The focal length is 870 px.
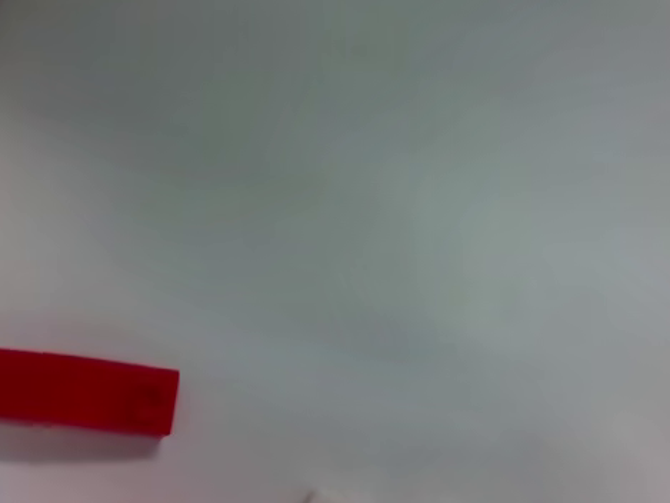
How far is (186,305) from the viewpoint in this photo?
0.214 meters

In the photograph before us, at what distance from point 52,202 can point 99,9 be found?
5.7 centimetres

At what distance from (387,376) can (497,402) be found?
1.09 inches

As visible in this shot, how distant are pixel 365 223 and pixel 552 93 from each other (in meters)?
0.067

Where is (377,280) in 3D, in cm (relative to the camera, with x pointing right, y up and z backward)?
(1.1, -0.7, -22.2)

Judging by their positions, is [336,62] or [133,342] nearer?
[133,342]

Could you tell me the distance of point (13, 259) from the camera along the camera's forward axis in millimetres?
212

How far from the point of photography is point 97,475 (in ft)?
0.659

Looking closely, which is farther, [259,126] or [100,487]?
[259,126]

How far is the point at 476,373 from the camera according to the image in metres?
0.218

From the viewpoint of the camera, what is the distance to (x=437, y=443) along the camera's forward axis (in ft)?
0.696

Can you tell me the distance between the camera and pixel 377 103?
23.7 centimetres

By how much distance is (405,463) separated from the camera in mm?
210

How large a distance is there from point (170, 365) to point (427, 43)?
113mm

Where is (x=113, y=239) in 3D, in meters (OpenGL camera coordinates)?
(-0.056, 0.003, -0.217)

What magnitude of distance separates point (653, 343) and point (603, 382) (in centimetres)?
1.7

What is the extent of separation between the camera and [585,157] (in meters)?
0.240

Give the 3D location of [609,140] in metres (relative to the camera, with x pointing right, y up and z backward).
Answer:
(0.075, 0.031, -0.242)

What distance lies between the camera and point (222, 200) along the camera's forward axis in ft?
0.732

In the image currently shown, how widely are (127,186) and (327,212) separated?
2.04 inches

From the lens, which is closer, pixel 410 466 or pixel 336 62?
pixel 410 466
